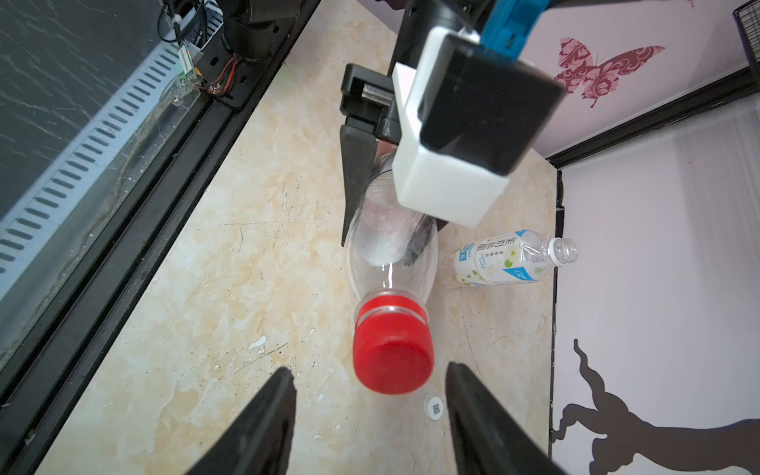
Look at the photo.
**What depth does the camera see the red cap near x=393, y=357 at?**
10 centimetres

